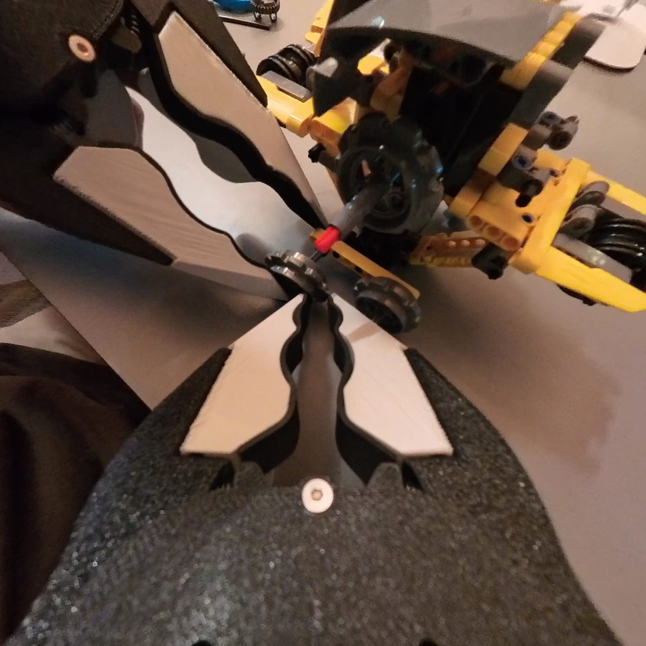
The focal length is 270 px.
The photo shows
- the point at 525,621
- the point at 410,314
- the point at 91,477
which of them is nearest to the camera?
the point at 525,621

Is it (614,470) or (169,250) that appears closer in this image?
(169,250)

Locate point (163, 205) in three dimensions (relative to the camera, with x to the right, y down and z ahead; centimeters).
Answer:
(-6.0, -4.5, 10.3)

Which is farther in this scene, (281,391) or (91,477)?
(91,477)

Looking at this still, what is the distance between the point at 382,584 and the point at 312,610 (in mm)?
11

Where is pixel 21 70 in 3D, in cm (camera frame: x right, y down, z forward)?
(-8.2, -6.9, 7.4)

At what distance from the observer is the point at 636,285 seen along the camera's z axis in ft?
0.354

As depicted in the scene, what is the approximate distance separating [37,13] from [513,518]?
169 mm

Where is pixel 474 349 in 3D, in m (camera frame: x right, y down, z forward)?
(0.092, 0.016, 0.165)

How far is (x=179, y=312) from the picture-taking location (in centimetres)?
16.1

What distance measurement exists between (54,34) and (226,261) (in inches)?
3.05

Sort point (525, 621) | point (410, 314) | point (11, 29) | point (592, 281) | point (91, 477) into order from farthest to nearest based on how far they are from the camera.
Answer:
point (91, 477) > point (410, 314) > point (592, 281) > point (11, 29) > point (525, 621)

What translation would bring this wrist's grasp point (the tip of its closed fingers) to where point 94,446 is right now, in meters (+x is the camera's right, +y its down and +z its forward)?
(-0.156, 0.099, 0.033)

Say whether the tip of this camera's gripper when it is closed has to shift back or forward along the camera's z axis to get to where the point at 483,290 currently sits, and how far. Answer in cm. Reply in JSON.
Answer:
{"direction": "forward", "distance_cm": 2.7}

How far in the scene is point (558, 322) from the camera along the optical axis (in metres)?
0.175

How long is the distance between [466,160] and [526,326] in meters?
0.125

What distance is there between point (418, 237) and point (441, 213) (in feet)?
0.189

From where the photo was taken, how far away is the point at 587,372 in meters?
0.164

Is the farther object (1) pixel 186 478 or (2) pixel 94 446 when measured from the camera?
(2) pixel 94 446

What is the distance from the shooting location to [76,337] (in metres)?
0.254

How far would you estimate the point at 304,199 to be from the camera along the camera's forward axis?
0.142 meters

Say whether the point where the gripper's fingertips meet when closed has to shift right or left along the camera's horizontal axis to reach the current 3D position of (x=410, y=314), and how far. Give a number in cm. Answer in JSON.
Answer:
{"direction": "right", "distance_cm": 4.4}

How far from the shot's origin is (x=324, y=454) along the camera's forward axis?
139 millimetres

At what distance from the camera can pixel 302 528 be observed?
4.8 cm

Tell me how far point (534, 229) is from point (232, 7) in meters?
0.371

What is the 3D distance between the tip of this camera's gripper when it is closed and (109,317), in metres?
0.124

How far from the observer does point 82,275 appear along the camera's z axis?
16.5 centimetres
